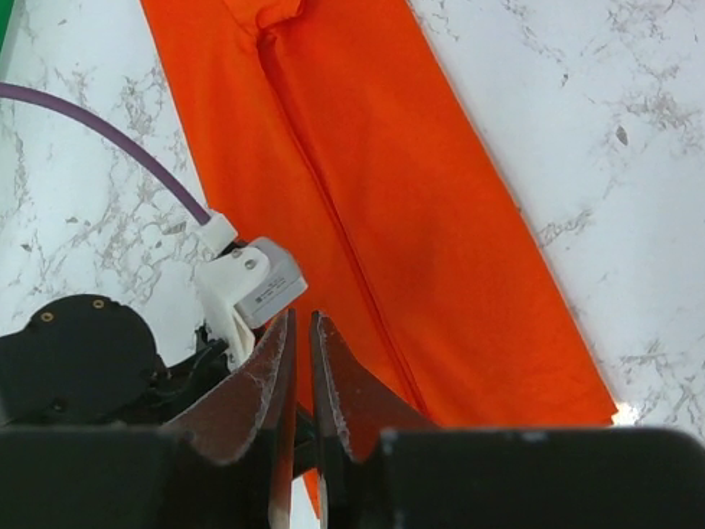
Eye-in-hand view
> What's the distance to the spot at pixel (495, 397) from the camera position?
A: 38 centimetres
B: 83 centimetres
A
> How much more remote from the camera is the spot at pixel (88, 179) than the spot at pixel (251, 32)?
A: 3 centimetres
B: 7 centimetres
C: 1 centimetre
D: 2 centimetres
B
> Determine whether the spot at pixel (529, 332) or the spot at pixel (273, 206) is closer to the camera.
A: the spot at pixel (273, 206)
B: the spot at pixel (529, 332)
B
